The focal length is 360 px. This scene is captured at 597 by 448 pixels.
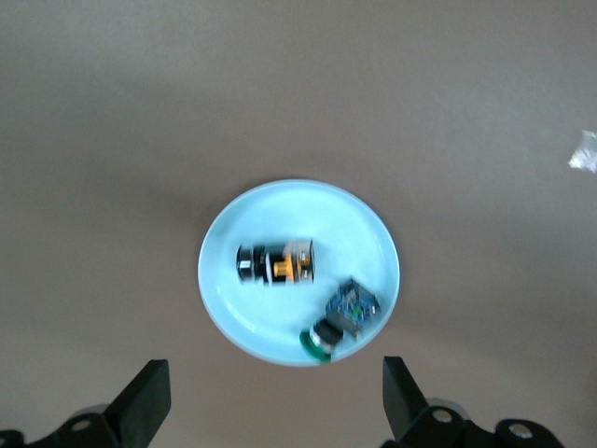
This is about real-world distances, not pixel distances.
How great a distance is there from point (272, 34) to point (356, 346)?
0.287 meters

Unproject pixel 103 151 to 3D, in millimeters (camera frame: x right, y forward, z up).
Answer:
(-178, 323, 69)

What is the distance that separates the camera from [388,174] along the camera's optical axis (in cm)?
31.8

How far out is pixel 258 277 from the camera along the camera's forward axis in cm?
32.0

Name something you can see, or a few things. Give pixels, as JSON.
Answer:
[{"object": "orange band", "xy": [278, 264]}]

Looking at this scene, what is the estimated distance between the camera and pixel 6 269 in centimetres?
36.4

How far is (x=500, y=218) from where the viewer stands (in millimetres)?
325

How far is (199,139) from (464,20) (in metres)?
0.234

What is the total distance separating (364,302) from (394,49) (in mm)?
216

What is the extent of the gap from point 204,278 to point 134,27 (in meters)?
0.221

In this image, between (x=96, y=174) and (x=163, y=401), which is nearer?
(x=163, y=401)

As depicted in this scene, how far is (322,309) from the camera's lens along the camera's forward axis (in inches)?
14.08

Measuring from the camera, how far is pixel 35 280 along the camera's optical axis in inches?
14.43

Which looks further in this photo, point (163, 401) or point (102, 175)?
point (102, 175)

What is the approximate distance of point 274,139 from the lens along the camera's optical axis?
313mm

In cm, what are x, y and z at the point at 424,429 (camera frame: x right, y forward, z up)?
(3.4, 9.8, -5.5)

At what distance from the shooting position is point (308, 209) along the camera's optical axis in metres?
0.329

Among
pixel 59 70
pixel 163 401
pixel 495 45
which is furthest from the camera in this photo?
pixel 59 70
